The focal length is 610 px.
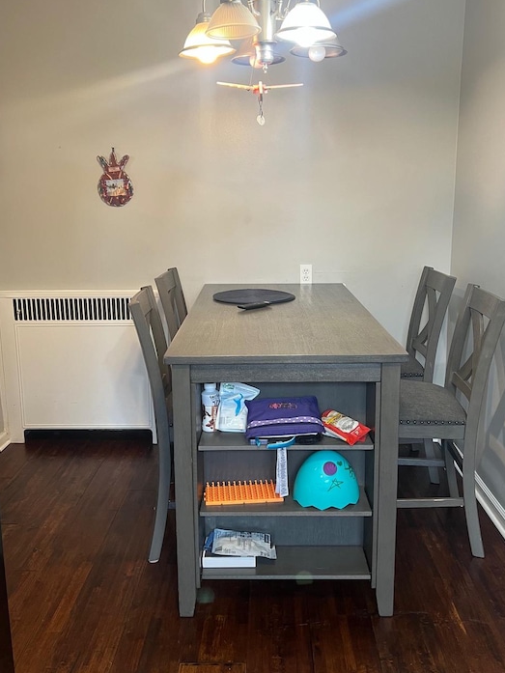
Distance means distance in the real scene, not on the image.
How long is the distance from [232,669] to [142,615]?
1.24 ft

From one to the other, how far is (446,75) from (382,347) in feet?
6.06

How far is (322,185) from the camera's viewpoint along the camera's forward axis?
10.3 ft

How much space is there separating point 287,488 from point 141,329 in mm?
725

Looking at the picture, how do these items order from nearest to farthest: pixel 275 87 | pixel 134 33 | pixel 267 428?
pixel 267 428, pixel 275 87, pixel 134 33

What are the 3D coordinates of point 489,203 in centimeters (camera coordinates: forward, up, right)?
(263, 58, 104)

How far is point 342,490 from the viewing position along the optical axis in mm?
1905

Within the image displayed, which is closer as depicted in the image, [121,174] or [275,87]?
[275,87]

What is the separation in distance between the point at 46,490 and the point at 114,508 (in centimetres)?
39

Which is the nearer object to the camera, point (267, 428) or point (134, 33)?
point (267, 428)

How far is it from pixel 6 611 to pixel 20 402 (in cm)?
205

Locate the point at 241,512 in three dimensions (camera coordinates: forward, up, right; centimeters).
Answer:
(192, -55, -3)

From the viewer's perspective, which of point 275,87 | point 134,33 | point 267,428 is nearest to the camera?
point 267,428

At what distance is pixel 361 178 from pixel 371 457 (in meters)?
1.67

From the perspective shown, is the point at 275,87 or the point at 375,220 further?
the point at 375,220

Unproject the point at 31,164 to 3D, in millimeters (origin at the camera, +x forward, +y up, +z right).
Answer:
(3143, 892, -1146)

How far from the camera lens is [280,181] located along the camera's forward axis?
10.3 feet

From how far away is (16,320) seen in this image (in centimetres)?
327

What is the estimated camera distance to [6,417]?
3.36m

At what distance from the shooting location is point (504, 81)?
2427mm

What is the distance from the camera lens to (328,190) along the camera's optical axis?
3.13 meters

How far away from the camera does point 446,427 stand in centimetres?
223

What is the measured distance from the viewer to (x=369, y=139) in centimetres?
306
